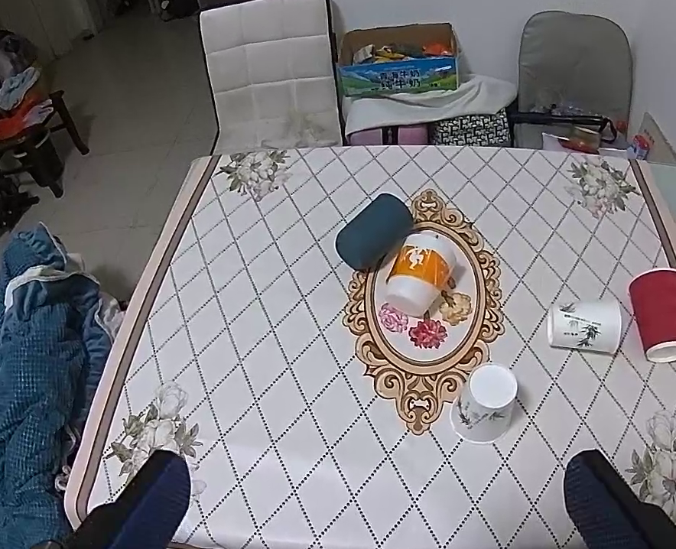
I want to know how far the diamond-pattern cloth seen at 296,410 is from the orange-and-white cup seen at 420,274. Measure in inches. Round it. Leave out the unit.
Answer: 8
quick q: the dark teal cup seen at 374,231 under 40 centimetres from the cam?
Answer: No.
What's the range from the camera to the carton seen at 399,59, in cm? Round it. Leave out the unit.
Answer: 123
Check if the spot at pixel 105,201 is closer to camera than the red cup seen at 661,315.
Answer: No.
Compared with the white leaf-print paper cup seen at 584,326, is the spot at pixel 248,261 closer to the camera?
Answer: No.
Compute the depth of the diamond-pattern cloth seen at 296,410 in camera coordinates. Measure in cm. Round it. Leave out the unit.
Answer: 52
